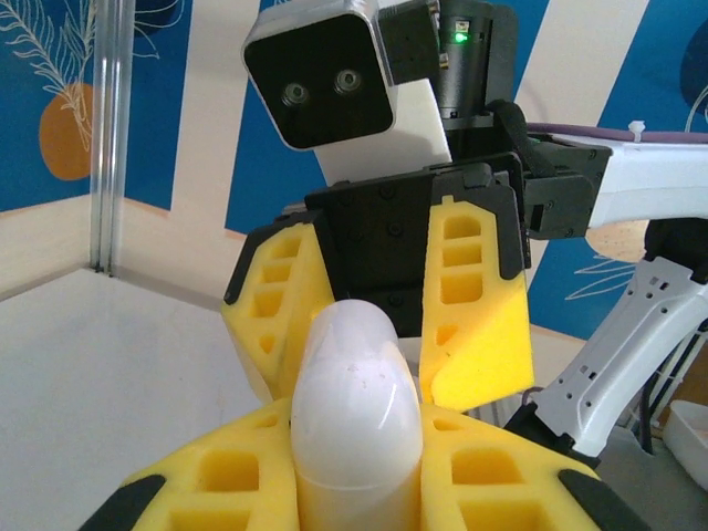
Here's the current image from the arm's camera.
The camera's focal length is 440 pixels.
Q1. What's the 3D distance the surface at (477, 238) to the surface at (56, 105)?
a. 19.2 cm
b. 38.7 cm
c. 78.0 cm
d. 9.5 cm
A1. c. 78.0 cm

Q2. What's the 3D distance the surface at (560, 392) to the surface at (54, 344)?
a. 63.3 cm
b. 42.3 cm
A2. a. 63.3 cm

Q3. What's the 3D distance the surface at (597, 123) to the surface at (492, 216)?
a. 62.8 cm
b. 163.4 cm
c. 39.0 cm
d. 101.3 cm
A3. a. 62.8 cm

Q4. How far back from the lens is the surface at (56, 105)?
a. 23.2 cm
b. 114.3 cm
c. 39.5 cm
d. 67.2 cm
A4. d. 67.2 cm

